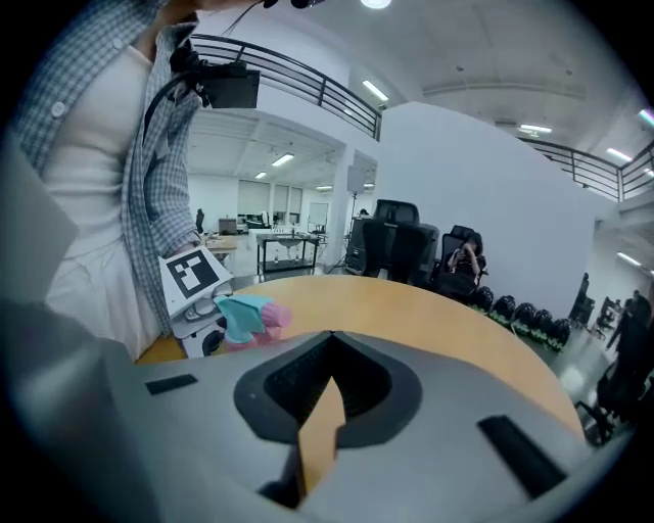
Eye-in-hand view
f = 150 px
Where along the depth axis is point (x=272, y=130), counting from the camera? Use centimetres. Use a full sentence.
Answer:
In camera coordinates, point (x=272, y=130) has a depth of 233.8 cm.
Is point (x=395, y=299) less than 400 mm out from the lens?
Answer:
No.
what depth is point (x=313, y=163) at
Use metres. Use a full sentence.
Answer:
The distance from the camera to point (x=313, y=163) is 3.902 m.
